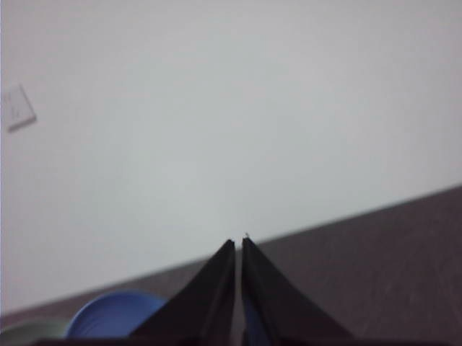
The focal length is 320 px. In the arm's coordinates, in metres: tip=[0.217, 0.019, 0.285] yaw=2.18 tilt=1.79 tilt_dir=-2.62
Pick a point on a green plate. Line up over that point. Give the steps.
Green plate: at (29, 329)
Where the gripper would land: below the picture
Gap right in the picture: about -0.321 m
Gap up in the picture: about 0.263 m
Picture right, in the arm's axes = (cos(yaw), sin(yaw)) = (cos(2.18), sin(2.18)) = (-0.572, 0.820)
Picture up, in the arm's axes = (-sin(yaw), cos(yaw)) = (-0.820, -0.572)
Move = gap right * picture right + gap up * picture up = -0.321 * (-0.572, 0.820) + 0.263 * (-0.820, -0.572) = (-0.032, -0.414) m
Target = tip + move = (0.217, 0.019) + (-0.032, -0.414) = (0.185, -0.395) m
Distance to move = sqrt((-0.032)^2 + (-0.414)^2) = 0.415 m
Already lined up (within 0.02 m)? 0.415 >= 0.02, so no
